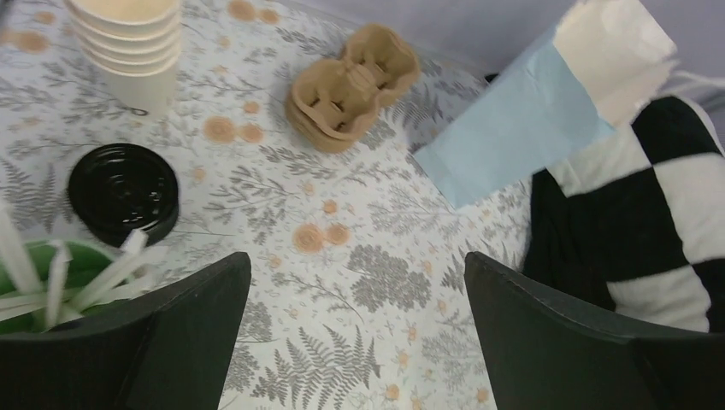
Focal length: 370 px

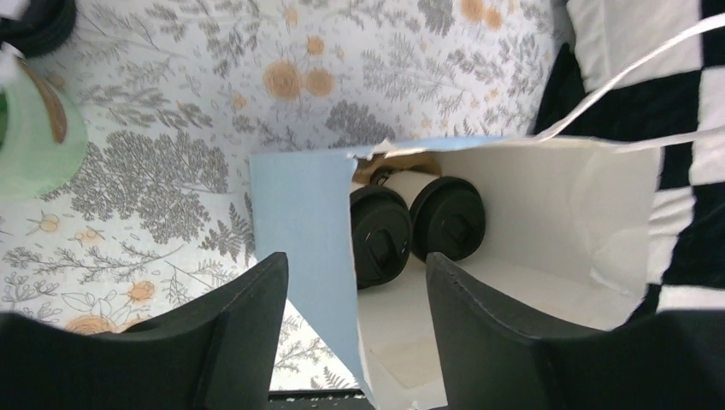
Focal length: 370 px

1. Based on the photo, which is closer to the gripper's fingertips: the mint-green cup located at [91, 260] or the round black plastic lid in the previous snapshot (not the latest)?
The mint-green cup.
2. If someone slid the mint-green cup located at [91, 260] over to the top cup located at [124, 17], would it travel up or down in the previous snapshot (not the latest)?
Up.
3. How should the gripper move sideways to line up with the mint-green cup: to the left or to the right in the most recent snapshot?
Left.
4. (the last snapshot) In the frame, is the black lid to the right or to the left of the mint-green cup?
Right.
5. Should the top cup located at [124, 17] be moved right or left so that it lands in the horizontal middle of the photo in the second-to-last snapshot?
Right.
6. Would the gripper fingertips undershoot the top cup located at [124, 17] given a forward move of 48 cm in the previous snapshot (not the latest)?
No.
